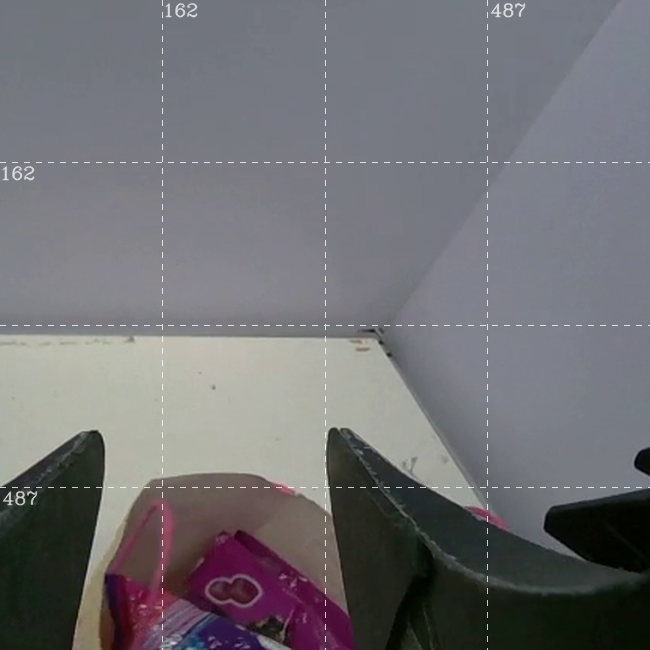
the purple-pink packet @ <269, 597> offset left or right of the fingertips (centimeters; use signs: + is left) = -2.1
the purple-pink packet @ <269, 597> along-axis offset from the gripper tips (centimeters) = 5.7
